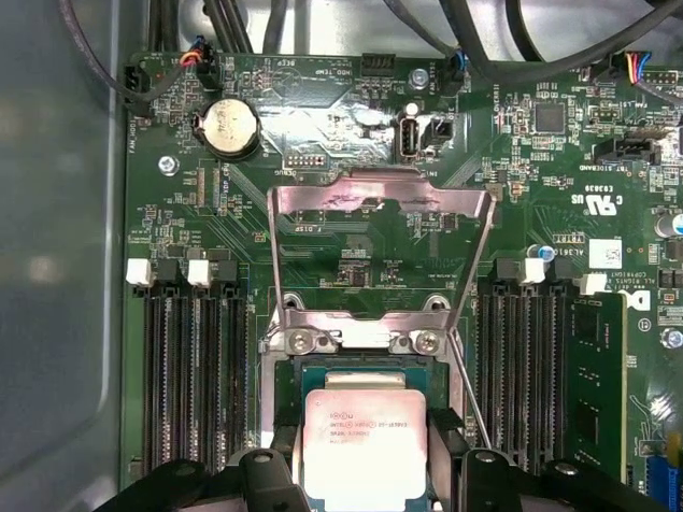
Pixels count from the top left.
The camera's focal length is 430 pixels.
Q: How far from the camera would you say the cpu at <365, 449> is?
A: 14.5 cm.
Q: Give me the range from the camera to the raised load plate at <380, 197>.
A: 15.9 cm.
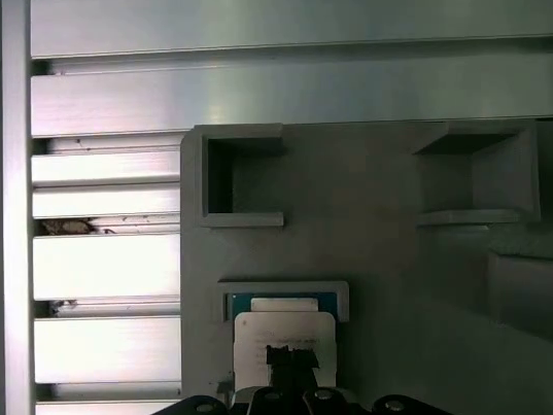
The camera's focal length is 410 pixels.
Q: How far from the camera would you say the cpu at <269, 332> is?
A: 17.1 cm.
Q: Give me the range from the camera to the point at <15, 222>.
A: 19.6 cm.
